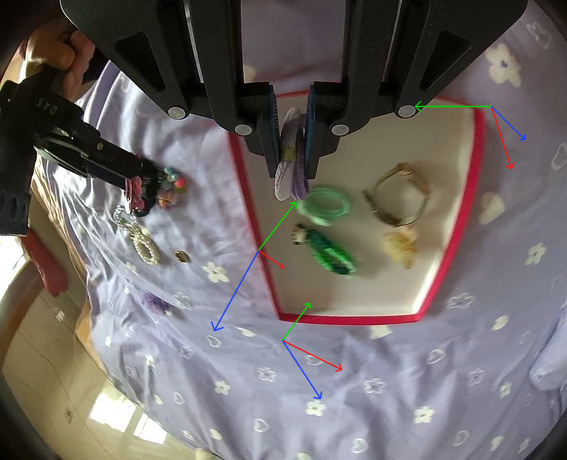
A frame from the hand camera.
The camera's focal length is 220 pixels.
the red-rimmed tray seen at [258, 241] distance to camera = 0.22 m
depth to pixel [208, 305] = 0.36 m
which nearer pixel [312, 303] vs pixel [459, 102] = Pixel [459, 102]
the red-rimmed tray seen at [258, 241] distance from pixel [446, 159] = 0.20 m
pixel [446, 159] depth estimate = 0.16 m
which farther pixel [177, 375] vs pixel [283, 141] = Pixel [177, 375]
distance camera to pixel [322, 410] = 0.34 m
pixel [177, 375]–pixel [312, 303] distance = 0.47 m
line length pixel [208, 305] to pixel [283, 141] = 0.35 m
